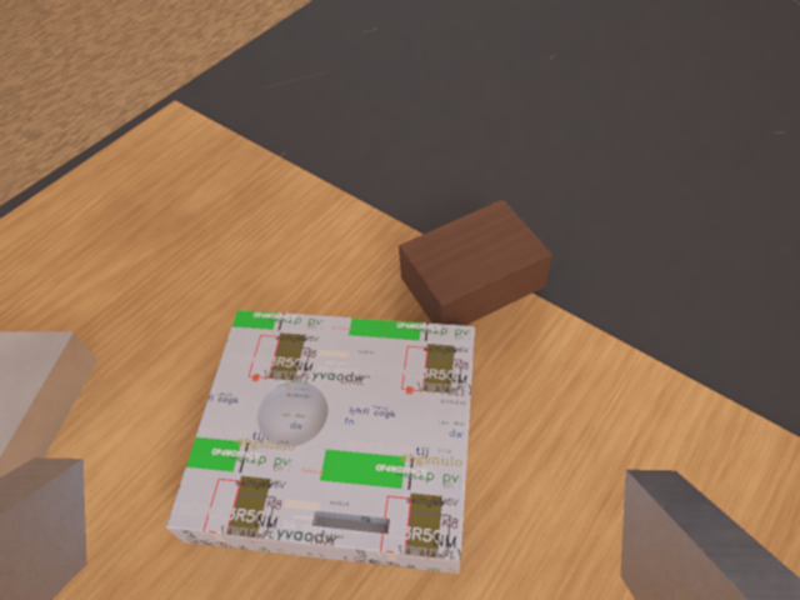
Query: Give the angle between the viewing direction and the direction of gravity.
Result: Approx. 36°.
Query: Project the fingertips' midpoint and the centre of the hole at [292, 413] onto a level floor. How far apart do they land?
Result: Approx. 6 centimetres.
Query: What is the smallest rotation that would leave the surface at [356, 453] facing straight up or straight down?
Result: Approx. 0°.
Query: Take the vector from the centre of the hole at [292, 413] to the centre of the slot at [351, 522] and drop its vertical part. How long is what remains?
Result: Approx. 4 centimetres.
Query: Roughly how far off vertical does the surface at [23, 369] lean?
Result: Approx. 76°.
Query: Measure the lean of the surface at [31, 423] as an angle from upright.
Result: Approx. 0°.
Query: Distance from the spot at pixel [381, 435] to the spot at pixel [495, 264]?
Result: Approx. 8 centimetres.
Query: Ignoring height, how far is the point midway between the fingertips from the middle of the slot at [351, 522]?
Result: Approx. 2 centimetres.
